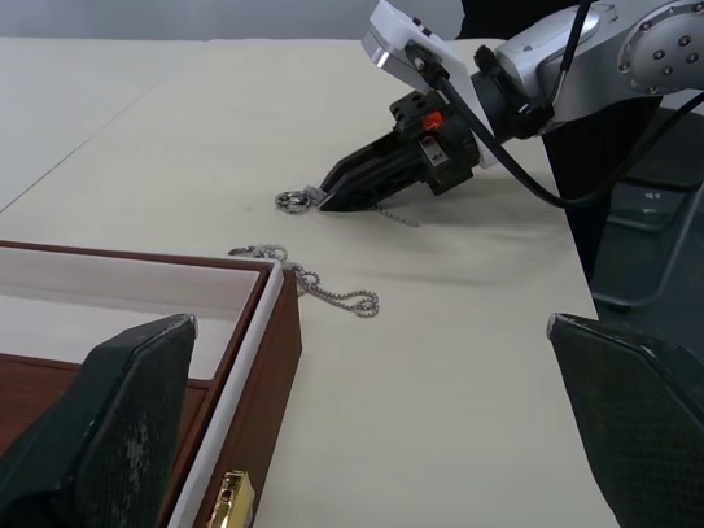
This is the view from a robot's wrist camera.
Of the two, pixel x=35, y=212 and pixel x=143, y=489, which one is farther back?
Pixel x=35, y=212
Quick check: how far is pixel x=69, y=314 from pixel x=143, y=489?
Roughly 196 millimeters
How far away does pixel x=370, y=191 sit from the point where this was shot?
Roughly 345 millimeters
